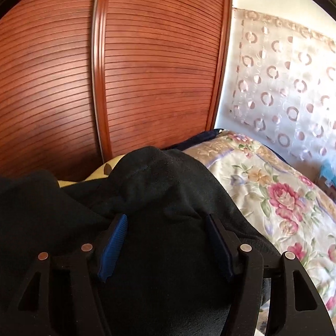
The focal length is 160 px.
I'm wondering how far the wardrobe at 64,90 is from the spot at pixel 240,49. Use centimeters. ~159.9 cm
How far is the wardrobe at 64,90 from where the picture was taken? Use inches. Around 16.9 in.
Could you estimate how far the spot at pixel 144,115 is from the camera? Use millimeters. The depth is 739 mm.
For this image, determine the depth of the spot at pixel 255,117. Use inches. Maybe 55.0 in.
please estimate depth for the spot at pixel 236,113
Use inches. Its depth is about 60.6 in.
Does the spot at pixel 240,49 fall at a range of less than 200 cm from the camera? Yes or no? Yes
